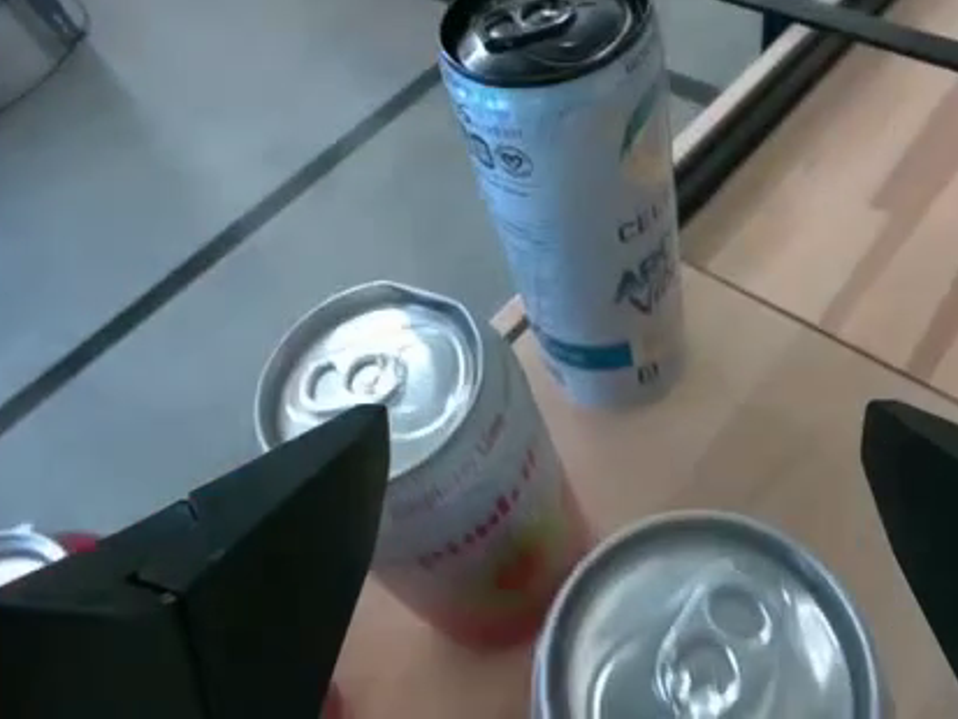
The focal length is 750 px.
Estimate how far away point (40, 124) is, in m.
2.225
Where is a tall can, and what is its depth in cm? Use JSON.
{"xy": [550, 42], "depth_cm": 17.8}
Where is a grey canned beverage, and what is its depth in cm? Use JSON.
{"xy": [706, 625], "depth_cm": 12.5}
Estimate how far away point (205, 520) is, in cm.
6.9
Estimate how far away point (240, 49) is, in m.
2.301
